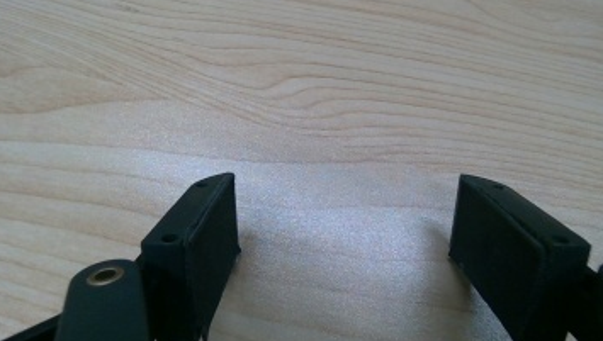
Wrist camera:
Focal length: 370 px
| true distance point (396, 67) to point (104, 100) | 4.3 inches |
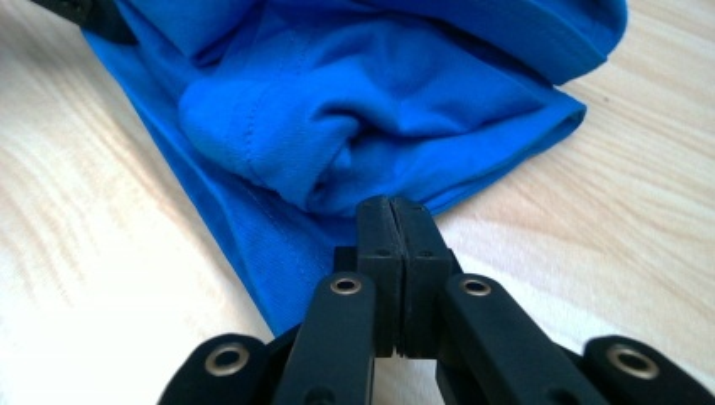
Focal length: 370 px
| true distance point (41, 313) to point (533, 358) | 4.8 inches |
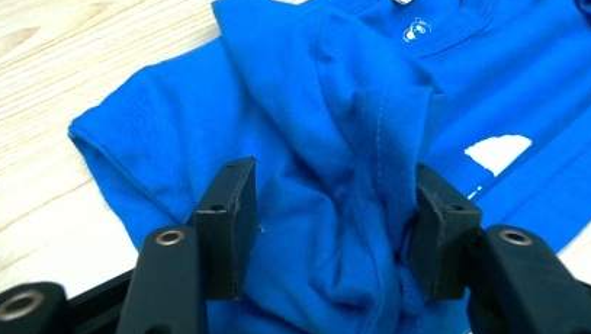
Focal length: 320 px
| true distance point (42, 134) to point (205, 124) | 2.9 inches |
